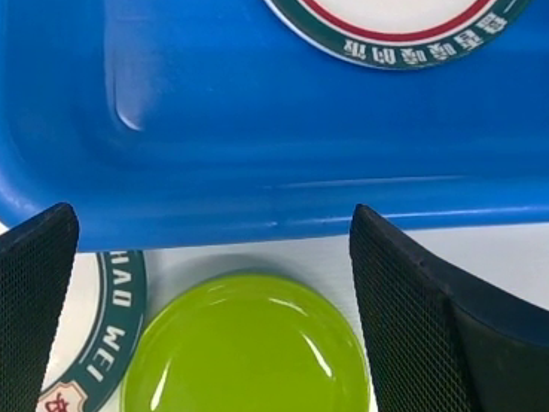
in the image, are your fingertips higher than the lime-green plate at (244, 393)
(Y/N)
Y.
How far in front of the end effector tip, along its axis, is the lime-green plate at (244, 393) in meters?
0.03 m along the approach axis.
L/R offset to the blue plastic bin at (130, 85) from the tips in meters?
Looks like 0.06 m left.
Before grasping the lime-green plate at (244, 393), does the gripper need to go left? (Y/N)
N
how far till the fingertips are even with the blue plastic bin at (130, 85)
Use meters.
I'd say 0.17 m.
